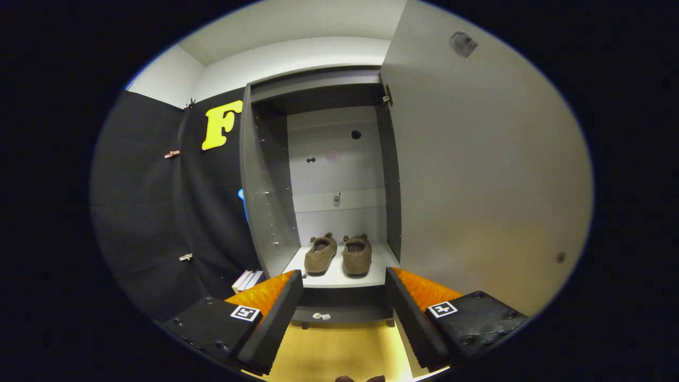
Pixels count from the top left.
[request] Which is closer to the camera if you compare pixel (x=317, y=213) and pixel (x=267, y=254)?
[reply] pixel (x=267, y=254)
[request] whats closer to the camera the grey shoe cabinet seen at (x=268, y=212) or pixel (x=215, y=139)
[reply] the grey shoe cabinet seen at (x=268, y=212)
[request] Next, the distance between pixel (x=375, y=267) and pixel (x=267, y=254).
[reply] 290 millimetres
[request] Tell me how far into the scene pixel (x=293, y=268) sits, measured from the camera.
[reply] 461 millimetres
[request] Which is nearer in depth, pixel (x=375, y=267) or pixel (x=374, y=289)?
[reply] pixel (x=375, y=267)
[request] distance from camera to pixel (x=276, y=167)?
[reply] 499 millimetres
